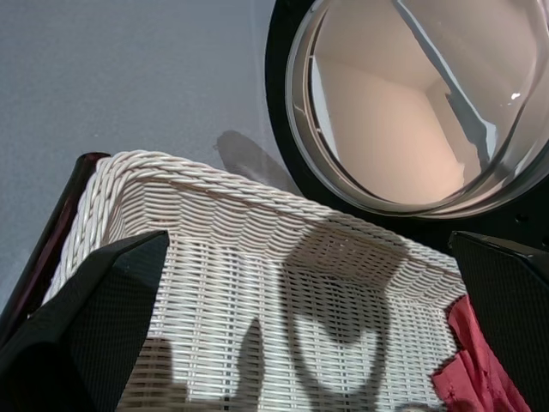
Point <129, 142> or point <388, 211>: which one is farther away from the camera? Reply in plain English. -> Comparing point <388, 211> and point <129, 142>, the more distant object is point <129, 142>.
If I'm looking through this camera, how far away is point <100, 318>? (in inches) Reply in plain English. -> The camera is separated from point <100, 318> by 2.8 inches.
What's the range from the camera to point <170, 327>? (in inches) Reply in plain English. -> The distance between the lens and point <170, 327> is 8.4 inches.
